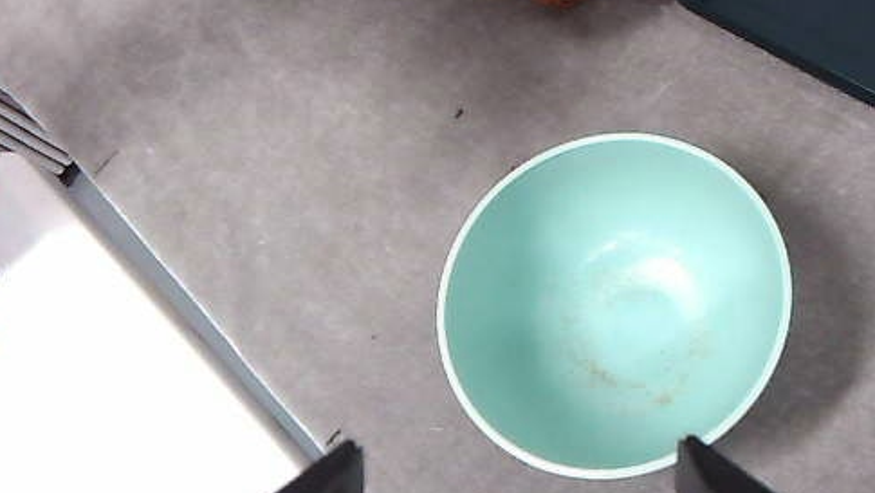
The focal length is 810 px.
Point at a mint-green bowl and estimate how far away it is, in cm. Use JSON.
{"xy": [616, 291], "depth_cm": 32.6}
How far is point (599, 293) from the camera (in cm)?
32.8
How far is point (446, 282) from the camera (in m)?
0.294
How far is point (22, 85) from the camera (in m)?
0.498
